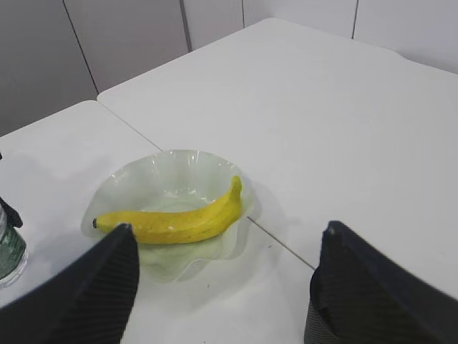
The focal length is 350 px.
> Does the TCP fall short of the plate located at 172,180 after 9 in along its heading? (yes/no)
Yes.
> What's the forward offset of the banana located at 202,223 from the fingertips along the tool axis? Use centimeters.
27.2 cm.
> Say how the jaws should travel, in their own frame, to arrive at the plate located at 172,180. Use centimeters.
Left: 7.7 cm, down: 18.3 cm, forward: 38.0 cm.
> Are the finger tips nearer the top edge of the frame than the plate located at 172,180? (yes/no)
No.
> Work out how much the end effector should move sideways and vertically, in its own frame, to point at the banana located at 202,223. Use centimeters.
Left: 2.7 cm, down: 18.8 cm.
